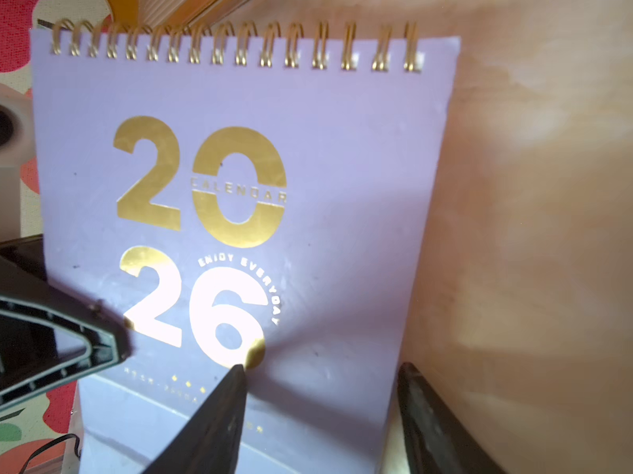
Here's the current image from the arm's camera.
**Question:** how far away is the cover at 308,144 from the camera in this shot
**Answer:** The depth at the cover at 308,144 is 76 mm.

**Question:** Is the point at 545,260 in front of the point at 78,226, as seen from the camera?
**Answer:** yes

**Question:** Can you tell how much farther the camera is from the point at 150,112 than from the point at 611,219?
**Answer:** Along the viewing axis, the point at 150,112 lies beyond the point at 611,219 by 21 mm.

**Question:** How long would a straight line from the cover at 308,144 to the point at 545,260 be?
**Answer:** A straight line from the cover at 308,144 to the point at 545,260 would be 74 mm long.

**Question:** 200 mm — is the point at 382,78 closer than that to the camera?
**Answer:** yes

